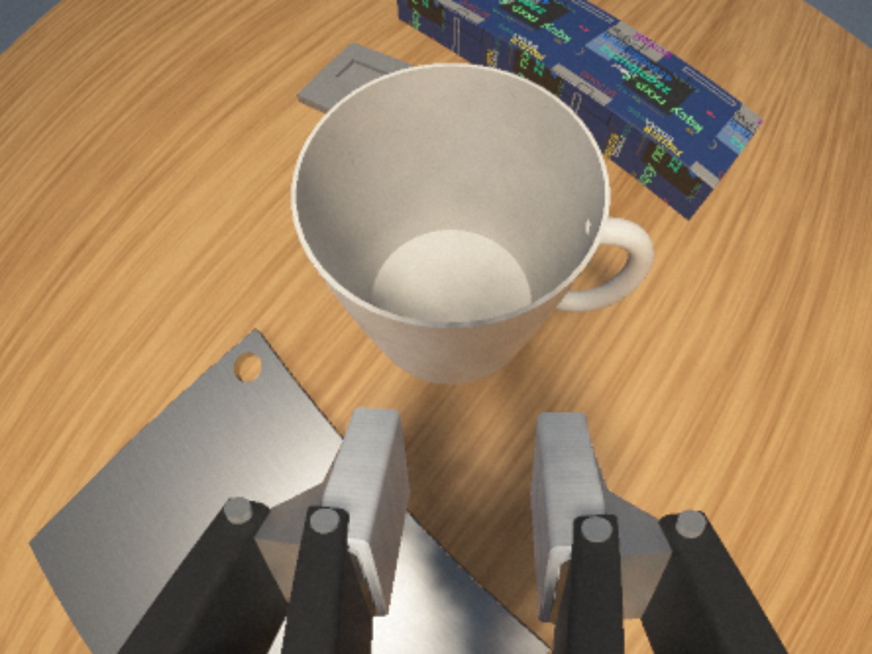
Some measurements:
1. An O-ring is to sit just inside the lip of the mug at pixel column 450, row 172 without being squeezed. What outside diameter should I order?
0.097m
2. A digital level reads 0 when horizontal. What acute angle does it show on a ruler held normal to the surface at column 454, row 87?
2°
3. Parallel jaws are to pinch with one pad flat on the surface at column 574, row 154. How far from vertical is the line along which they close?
88°
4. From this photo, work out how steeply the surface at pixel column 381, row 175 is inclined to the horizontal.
86°
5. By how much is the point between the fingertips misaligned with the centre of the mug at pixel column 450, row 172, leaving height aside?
0.085m
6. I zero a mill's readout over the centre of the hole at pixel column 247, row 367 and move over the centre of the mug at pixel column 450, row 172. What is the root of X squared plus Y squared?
0.108m
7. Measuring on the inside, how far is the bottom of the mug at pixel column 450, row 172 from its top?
0.110m
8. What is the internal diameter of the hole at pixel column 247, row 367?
0.016m
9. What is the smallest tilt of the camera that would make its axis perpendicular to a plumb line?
72°
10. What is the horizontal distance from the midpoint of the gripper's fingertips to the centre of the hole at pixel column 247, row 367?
0.116m
